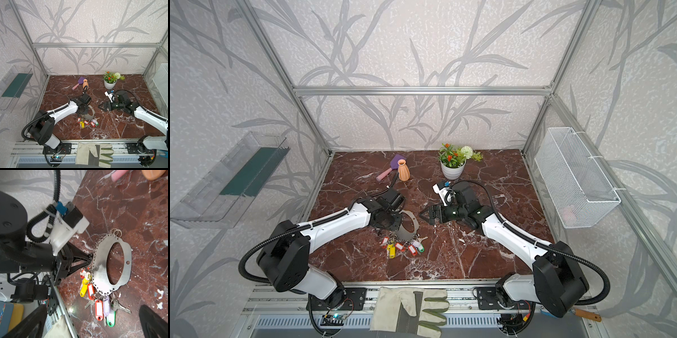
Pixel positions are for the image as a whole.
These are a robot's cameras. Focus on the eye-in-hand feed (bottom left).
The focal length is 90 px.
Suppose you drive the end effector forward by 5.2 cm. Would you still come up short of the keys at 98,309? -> Yes.
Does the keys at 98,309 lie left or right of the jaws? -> Right.
